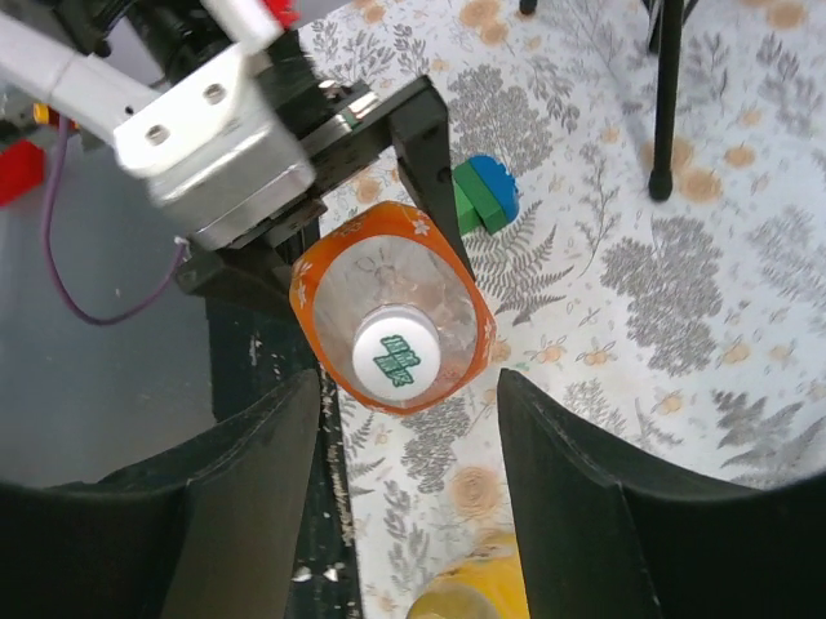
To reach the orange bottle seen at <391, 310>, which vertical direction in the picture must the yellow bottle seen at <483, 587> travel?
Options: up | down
up
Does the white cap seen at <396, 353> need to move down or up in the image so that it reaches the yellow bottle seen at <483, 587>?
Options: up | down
down
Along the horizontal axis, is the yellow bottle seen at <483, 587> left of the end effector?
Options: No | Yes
No
